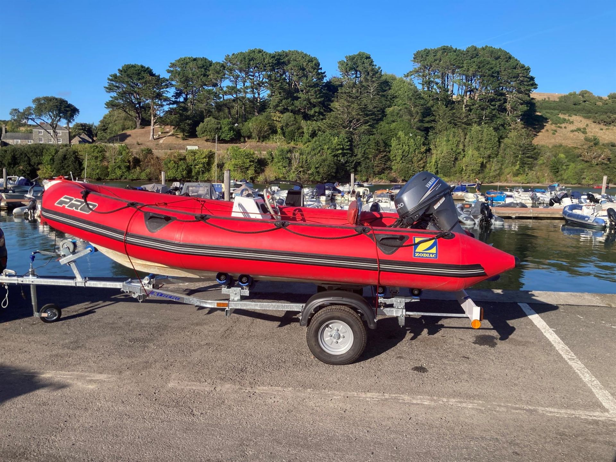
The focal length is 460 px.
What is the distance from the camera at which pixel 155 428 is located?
3416 millimetres

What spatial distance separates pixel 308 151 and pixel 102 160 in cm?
2813

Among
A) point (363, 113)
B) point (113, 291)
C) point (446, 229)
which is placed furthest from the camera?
point (363, 113)

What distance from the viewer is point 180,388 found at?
4004mm

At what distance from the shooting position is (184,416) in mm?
3582

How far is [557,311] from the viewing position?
605 cm

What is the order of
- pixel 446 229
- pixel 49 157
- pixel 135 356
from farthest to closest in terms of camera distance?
1. pixel 49 157
2. pixel 446 229
3. pixel 135 356

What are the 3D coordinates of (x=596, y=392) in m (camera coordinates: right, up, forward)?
(2.51, -1.40, 3.99)

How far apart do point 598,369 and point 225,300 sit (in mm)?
3769

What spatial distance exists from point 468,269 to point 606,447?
73.6 inches

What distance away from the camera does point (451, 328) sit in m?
5.51

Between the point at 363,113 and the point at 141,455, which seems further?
the point at 363,113

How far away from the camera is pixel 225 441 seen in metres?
3.27

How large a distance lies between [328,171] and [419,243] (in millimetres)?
61216

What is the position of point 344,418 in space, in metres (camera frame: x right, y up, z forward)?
(0.28, -1.47, 3.59)

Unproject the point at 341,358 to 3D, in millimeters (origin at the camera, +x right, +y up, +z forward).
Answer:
(329, -1238, 4465)

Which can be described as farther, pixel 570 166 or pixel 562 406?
pixel 570 166

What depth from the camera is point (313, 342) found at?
177 inches

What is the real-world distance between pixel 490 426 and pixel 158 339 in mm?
3415

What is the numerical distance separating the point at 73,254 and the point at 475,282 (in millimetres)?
4537

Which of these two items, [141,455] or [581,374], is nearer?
[141,455]

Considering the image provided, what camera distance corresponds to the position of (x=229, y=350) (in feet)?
15.8

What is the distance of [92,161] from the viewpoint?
199 feet
